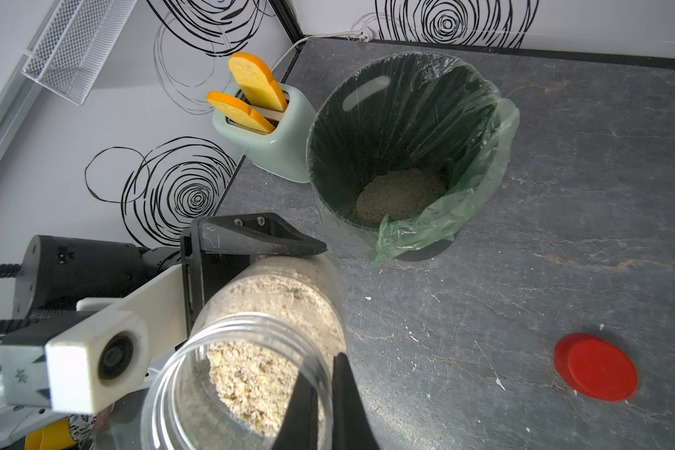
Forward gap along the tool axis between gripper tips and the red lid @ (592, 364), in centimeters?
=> 15
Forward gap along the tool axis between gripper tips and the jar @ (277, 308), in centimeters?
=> 2
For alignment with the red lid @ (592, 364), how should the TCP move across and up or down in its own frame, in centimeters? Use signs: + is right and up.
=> 33, -20
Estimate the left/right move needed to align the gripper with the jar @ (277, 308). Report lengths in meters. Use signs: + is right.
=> -0.02
